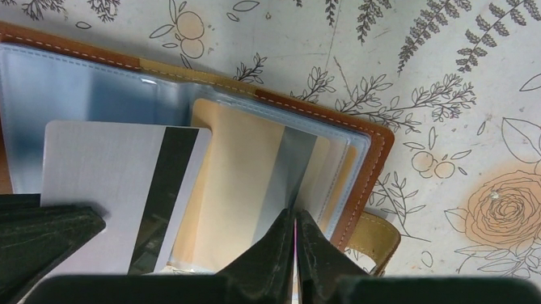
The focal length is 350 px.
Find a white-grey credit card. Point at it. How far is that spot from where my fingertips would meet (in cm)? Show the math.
Where the fingertips would meet: pixel (295, 217), depth ~ 14.9 cm
White-grey credit card: pixel (120, 166), depth ~ 12.4 cm
Forward = object depth - fingertip depth = 12.4 - 14.9 = -2.5 cm
Right of the fingertips ~ -6.2 cm
Down from the fingertips ~ -2.1 cm
Straight-line distance = sqrt(forward**2 + right**2 + down**2) = sqrt((-2.5)**2 + (-6.2)**2 + (-2.1)**2) = 7.0 cm
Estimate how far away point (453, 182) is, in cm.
14.9
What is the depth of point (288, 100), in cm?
13.5
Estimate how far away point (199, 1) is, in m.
0.122
